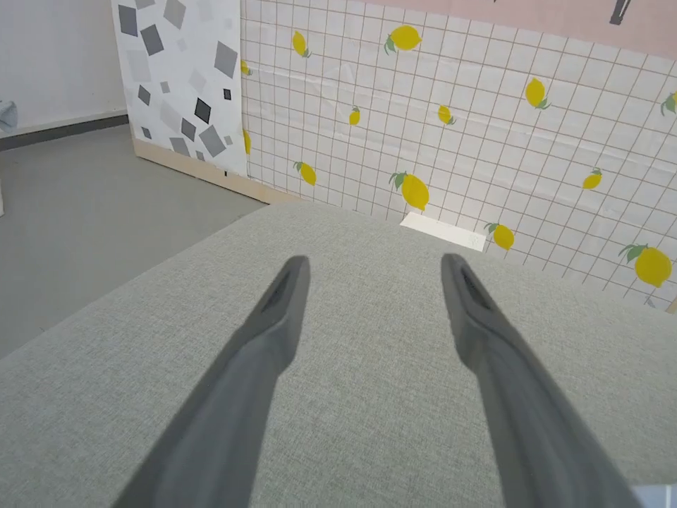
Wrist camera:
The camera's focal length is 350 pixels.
### Quick one: depth of the lemon-patterned wall @ (510, 127) (millimeters)? Number only.
753

### So how far away from us is the spot at (563, 168) in this picture (millimeters)? Number only.
743

### please estimate depth for the spot at (221, 162)
Use millimeters. Number only.
1214

### In the actual world, the lemon-patterned wall @ (510, 127) is how far from the spot at (563, 168) (millimeters)? Number only.
153

